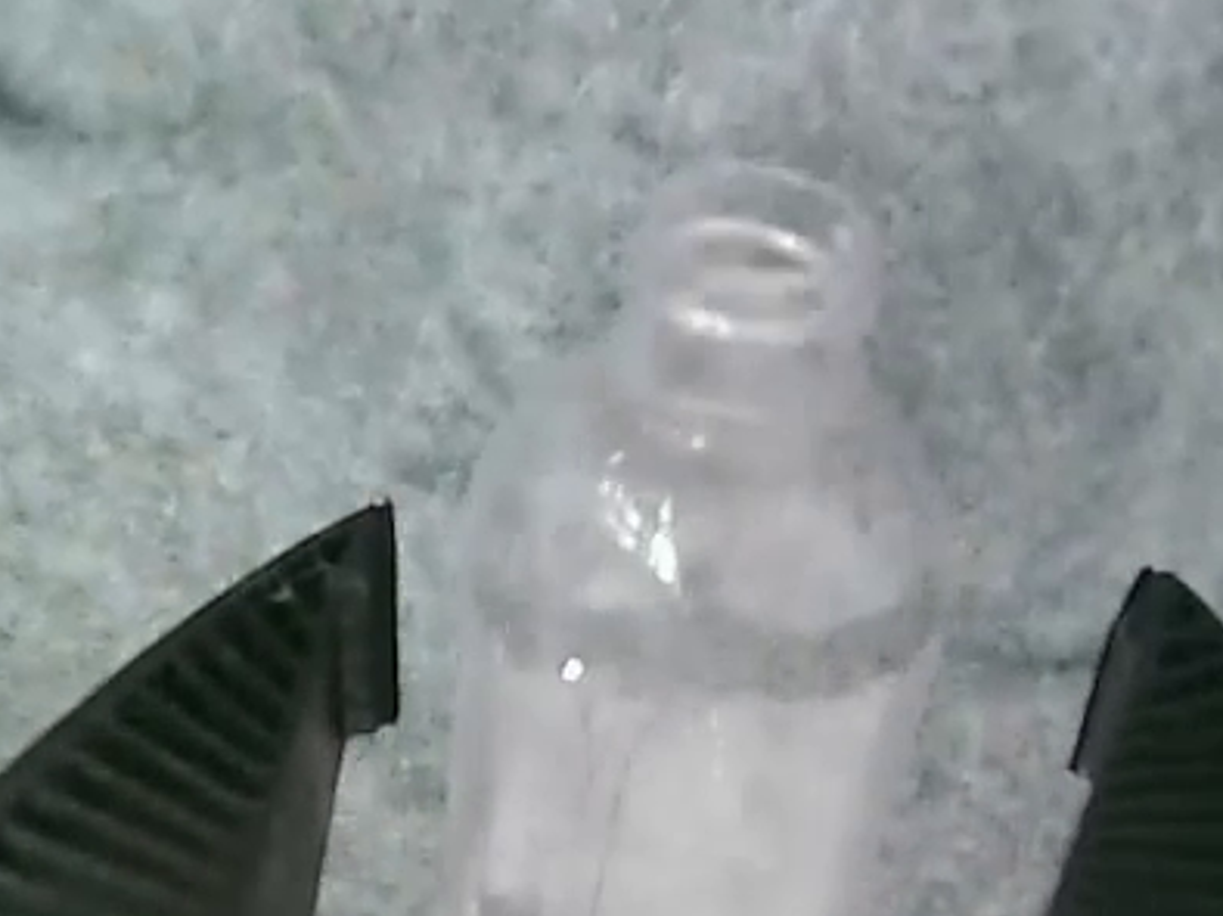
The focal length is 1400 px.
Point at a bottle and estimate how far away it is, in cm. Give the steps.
Location: (703, 622)
Opposite edges: (464, 616), (936, 634)
Apparent size = sqrt((936 - 464)^2 + (634 - 616)^2) = 472 px
Physical size ≈ 5.1 cm
Depth = focal length * physical size / apparent size = 1400 * 5.1 / 472 = 15.1 cm
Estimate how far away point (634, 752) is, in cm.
15.7
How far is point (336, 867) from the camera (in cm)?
18.2
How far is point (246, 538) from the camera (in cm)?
15.5
